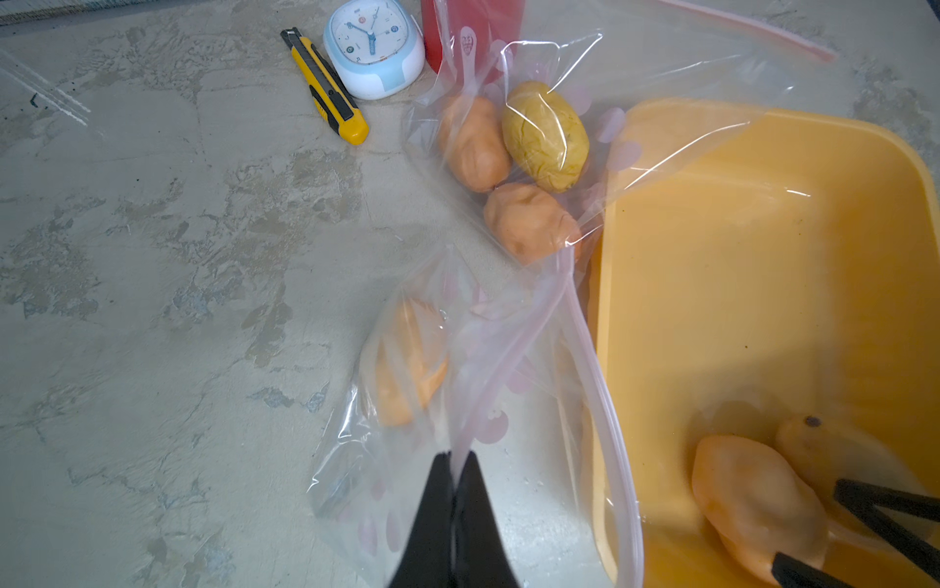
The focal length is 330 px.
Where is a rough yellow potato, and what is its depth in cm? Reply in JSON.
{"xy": [543, 129], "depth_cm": 25.5}
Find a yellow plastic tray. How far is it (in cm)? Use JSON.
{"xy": [765, 305], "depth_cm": 30.7}
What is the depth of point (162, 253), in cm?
32.8
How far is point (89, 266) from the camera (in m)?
0.325
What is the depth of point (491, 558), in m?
0.061
